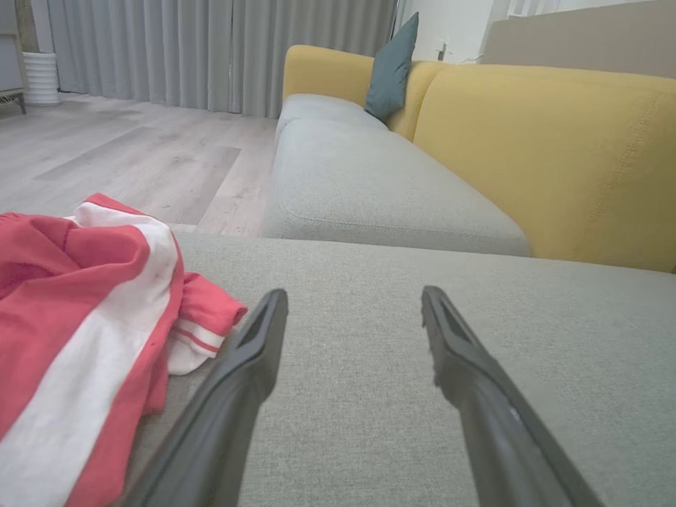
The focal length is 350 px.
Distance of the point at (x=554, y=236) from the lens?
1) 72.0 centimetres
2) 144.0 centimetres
1
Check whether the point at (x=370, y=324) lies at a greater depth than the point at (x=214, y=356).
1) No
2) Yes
2
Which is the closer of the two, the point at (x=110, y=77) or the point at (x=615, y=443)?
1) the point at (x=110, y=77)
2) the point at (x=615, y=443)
2
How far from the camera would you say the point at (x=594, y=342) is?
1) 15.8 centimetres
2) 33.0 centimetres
2
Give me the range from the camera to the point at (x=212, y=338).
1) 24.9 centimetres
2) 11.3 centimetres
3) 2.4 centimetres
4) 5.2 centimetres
1
